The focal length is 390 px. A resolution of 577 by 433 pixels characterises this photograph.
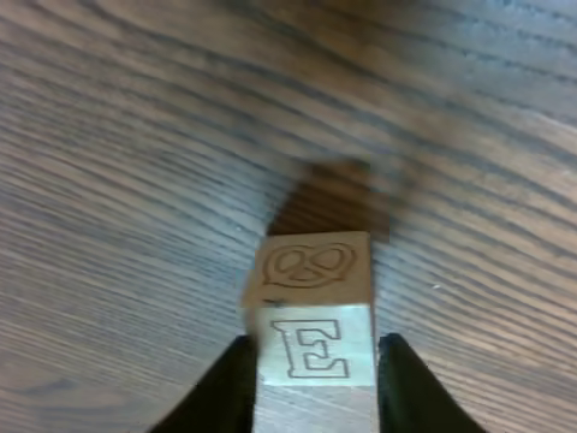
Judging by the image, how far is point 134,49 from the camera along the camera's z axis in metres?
0.094

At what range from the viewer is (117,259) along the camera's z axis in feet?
0.428

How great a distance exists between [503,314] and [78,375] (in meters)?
0.166

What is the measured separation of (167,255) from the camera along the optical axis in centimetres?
12.6

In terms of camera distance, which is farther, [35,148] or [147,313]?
[147,313]

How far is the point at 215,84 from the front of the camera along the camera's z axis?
95 mm

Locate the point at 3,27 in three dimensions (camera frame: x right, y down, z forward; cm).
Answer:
(-6.8, -4.5, 9.7)

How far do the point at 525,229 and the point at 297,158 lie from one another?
64mm

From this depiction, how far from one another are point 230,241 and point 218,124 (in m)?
0.036

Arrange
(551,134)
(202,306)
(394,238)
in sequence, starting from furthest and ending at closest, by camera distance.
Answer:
1. (202,306)
2. (394,238)
3. (551,134)

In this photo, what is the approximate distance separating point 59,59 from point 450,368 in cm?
14.8

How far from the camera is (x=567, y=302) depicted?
109 mm

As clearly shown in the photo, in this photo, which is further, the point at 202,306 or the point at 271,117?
the point at 202,306

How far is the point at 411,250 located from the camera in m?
0.109

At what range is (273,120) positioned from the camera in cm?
9.7

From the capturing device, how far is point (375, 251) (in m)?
0.112

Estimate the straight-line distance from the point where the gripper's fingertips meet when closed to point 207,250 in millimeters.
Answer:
47

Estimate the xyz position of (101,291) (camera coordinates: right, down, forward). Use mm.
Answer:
(-65, 26, 139)

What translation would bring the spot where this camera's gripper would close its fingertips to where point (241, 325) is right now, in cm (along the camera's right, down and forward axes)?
(-2.2, 0.4, 4.2)

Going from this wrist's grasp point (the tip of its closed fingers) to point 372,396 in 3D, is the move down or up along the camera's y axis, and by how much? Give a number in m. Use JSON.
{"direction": "down", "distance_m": 0.034}

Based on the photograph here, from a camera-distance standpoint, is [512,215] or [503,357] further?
[503,357]

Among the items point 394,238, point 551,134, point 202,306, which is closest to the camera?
point 551,134

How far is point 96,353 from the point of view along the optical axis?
0.158 m

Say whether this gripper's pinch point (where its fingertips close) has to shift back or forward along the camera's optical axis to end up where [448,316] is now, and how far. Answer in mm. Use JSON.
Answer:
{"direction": "forward", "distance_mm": 25}

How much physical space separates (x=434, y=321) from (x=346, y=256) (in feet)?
0.151

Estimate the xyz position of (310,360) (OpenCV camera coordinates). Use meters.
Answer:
(0.005, 0.035, 0.094)

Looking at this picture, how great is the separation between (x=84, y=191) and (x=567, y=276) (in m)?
0.142
